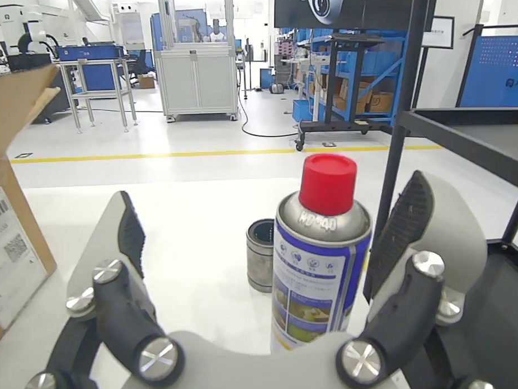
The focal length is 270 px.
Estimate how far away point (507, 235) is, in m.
0.657
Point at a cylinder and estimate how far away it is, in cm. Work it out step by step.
Position in the image: (260, 257)
Edge pixels: (260, 219), (260, 291)
Size in pixels = 291 - 219 = 72 px
Actual size ≈ 8.1 cm
Distance = focal length · actual size / size in pixels = 270 · 8.1 / 72 = 30.4 cm
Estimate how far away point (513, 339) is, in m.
0.439
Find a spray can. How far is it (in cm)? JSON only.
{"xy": [321, 257], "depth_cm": 15.8}
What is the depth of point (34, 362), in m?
0.236
